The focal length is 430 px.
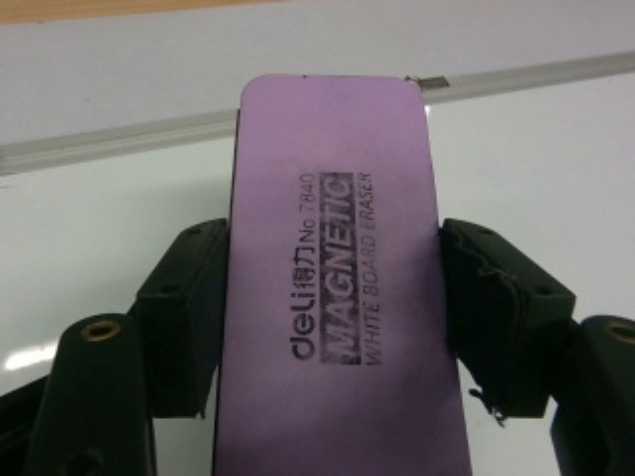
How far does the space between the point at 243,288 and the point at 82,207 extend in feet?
0.440

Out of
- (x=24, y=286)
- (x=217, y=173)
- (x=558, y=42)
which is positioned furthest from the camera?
(x=558, y=42)

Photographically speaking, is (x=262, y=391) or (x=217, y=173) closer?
(x=262, y=391)

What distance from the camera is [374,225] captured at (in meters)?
0.094

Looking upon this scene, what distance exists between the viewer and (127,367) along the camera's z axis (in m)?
0.056

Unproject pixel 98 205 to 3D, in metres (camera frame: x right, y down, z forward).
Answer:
(-0.098, -0.015, 0.186)

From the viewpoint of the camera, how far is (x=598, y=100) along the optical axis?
0.273 meters

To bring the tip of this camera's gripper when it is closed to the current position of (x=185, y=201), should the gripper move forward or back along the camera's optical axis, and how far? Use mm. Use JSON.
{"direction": "forward", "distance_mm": 80}

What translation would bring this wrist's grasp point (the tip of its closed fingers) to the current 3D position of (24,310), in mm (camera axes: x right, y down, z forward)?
(-116, 20, 46)

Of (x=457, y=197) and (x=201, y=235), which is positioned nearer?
(x=201, y=235)

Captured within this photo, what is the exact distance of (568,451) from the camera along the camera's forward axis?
6.7cm

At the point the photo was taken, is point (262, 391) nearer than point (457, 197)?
Yes

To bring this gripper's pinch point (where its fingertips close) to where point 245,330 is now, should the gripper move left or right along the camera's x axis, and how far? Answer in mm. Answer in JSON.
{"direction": "left", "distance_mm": 17}

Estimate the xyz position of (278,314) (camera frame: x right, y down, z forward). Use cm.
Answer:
(-0.8, 1.5, 8.5)

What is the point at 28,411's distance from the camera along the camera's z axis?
61 mm

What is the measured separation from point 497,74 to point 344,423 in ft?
0.845

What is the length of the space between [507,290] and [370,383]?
0.029m

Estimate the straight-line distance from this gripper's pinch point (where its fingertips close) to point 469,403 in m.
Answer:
0.094

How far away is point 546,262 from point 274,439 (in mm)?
175

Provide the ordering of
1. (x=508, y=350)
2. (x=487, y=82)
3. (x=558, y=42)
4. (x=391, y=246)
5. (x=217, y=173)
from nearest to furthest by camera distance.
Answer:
(x=508, y=350)
(x=391, y=246)
(x=217, y=173)
(x=487, y=82)
(x=558, y=42)

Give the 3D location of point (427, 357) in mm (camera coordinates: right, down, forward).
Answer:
(21, 23, 84)

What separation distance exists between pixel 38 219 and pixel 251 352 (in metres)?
0.148

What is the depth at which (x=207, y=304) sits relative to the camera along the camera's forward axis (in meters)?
0.076

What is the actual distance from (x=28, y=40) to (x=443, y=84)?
246 mm

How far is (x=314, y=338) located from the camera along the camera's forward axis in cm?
8.3

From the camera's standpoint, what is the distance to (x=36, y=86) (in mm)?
225

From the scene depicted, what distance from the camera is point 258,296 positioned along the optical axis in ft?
0.284
